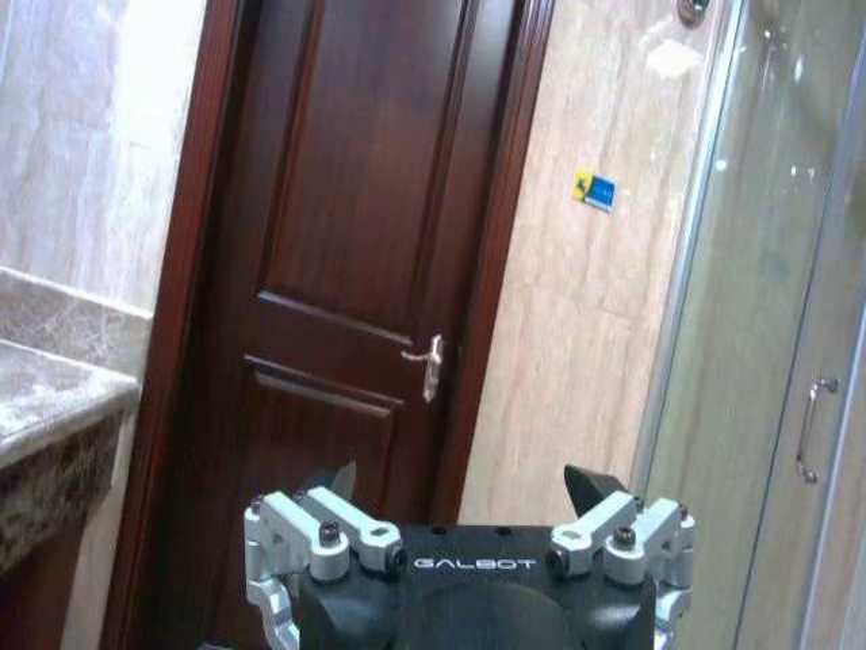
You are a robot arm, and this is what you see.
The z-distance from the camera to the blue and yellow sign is 127 cm.
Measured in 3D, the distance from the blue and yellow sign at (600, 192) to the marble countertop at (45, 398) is 135 cm.
